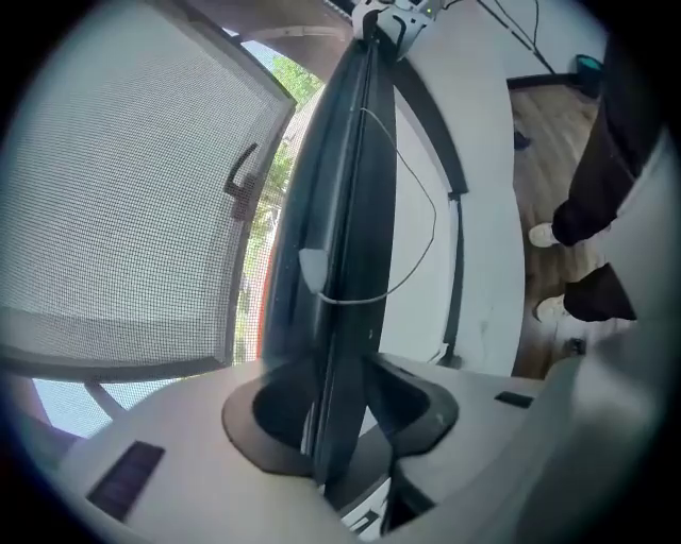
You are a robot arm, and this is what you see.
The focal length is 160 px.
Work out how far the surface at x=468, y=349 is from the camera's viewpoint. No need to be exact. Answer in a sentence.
Relative to the camera, the surface at x=468, y=349 sits at a depth of 62 cm.

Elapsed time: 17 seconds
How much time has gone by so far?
17 seconds

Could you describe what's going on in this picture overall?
A round fisheye view looks along a long dark panel with a thin cord looped beside it, near a mesh screen with greenery and daylight behind it. On the right, someone in dark trousers and white shoes stands on a wood-look floor. Pale gripper parts with dark tips fill the bottom of the view.

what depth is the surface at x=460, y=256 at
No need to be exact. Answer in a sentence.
Relative to the camera, the surface at x=460, y=256 sits at a depth of 72 cm.

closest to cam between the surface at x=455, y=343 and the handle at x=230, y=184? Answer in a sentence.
When the surface at x=455, y=343 and the handle at x=230, y=184 are compared by distance to the camera, the closer is the handle at x=230, y=184.

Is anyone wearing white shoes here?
Yes, the person on the right.

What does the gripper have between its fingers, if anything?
Its dark fingertips are on either side of a long dark panel or edge, and seem to be touching it.

